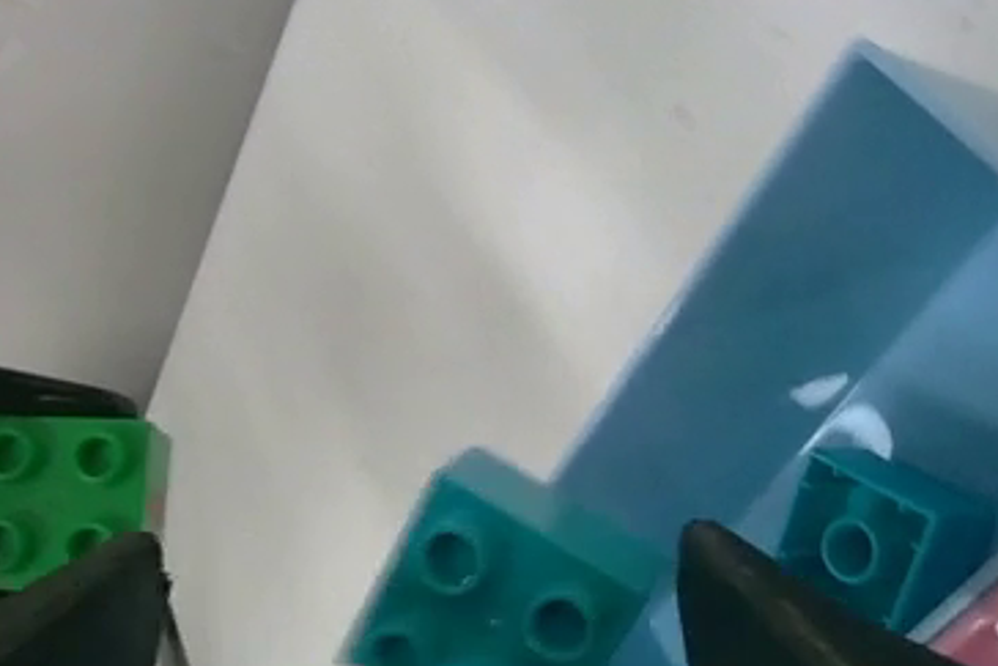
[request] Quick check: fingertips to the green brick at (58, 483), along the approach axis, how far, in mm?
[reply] 33
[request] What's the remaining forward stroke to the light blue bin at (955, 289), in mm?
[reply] 80
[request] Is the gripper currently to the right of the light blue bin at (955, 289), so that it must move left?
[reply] No
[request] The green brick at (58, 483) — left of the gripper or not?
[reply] Yes
